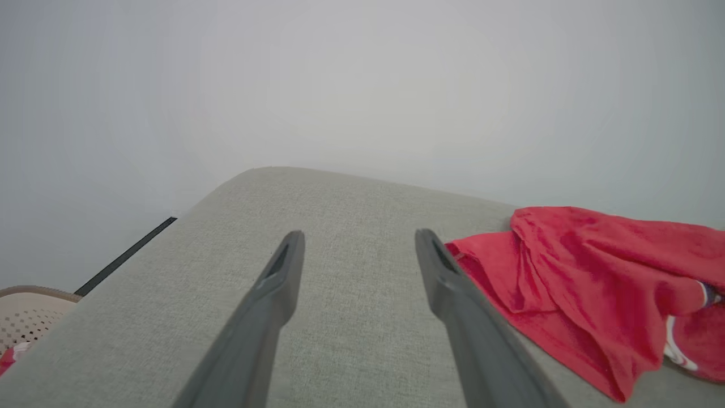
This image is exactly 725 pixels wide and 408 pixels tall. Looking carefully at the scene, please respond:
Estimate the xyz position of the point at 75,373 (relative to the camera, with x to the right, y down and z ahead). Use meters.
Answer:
(-0.204, 0.127, 0.188)

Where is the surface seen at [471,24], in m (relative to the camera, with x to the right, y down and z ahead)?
(0.185, -0.285, 0.457)

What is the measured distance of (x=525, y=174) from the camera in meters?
0.574

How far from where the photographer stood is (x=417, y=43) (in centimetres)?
48.2

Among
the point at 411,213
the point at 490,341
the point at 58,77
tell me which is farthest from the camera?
the point at 58,77

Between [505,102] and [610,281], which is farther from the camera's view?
[505,102]

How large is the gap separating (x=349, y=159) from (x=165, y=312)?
443 millimetres

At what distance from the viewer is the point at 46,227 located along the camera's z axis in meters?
0.537

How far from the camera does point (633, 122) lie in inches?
19.57

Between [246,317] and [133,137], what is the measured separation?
0.821m

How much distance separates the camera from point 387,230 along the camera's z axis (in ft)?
1.113

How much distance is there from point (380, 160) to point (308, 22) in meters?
0.290

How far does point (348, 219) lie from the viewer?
354 mm

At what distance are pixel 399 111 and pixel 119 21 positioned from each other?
0.588 metres

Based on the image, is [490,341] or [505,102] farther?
[505,102]

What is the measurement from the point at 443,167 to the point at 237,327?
1.880 ft

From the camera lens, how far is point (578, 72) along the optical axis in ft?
1.547

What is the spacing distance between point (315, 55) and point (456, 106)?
0.281 meters

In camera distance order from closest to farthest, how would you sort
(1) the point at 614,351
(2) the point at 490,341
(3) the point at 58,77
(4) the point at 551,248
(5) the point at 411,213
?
(2) the point at 490,341
(1) the point at 614,351
(4) the point at 551,248
(5) the point at 411,213
(3) the point at 58,77

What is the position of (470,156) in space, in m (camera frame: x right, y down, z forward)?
(0.226, -0.081, 0.570)

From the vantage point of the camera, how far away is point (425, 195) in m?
0.428

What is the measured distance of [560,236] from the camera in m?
0.296
